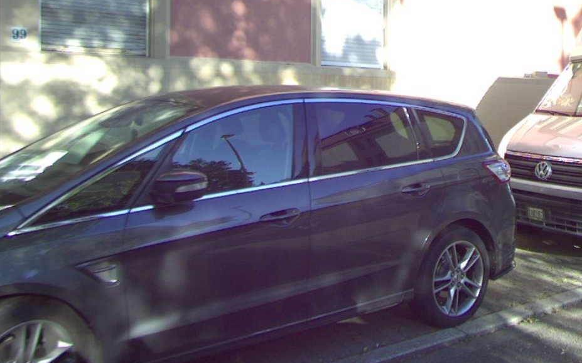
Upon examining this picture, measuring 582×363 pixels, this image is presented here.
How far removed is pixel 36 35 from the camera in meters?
6.51

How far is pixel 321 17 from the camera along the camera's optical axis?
26.9 feet

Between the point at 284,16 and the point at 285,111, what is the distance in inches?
169

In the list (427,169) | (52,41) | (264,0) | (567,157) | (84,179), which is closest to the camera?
(84,179)

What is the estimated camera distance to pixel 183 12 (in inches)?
283

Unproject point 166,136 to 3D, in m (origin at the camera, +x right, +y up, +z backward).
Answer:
(-0.64, 0.23, -3.33)

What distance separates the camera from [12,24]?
6.38m

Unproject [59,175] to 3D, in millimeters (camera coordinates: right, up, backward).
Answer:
(-1130, 39, -3223)

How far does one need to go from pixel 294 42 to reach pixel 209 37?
118 centimetres

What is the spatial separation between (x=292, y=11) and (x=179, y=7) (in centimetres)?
150

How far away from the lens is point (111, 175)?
3102mm

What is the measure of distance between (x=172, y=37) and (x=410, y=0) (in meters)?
3.70

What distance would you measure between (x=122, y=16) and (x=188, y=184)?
9.35ft

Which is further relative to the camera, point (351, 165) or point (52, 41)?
point (52, 41)

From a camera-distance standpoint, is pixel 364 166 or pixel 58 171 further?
pixel 364 166

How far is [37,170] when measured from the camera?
3366 mm

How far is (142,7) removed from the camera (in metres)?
7.10

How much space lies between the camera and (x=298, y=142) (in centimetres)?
381

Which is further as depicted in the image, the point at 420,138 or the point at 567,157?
the point at 567,157

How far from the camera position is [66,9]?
6.70 meters

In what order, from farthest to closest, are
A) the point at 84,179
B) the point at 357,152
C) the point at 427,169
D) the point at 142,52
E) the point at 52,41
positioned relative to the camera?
the point at 142,52 > the point at 52,41 > the point at 427,169 > the point at 357,152 > the point at 84,179

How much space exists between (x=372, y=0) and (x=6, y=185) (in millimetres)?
6372

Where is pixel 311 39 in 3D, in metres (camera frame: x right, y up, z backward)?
(0.28, 1.81, -8.11)
